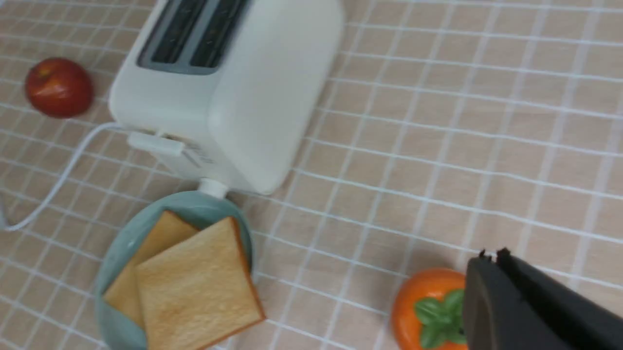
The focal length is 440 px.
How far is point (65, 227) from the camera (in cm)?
57.6
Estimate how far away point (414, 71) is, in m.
0.493
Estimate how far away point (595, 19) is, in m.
0.438
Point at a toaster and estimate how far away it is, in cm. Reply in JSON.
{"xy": [224, 72], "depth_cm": 34.8}
